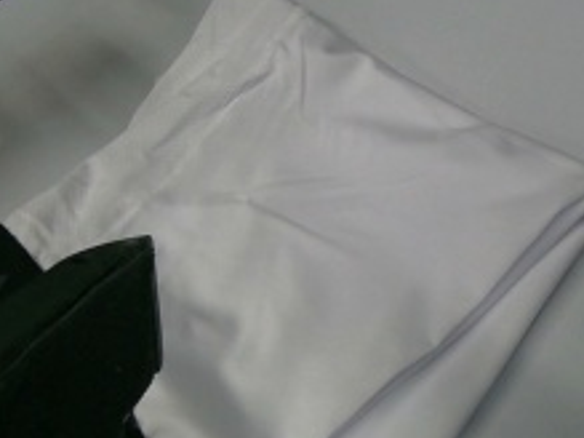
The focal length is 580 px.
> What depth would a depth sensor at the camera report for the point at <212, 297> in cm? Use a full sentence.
The scene depth at the point at <212, 297> is 23.6 cm.
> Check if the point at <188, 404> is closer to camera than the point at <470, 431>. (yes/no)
no
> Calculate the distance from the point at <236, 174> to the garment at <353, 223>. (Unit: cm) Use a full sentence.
The 3D distance between the point at <236, 174> and the garment at <353, 223> comes to 6.6 cm.
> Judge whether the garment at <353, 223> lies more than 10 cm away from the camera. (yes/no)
yes
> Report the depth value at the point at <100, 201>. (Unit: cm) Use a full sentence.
The point at <100, 201> lies at roughly 26.1 cm from the camera.
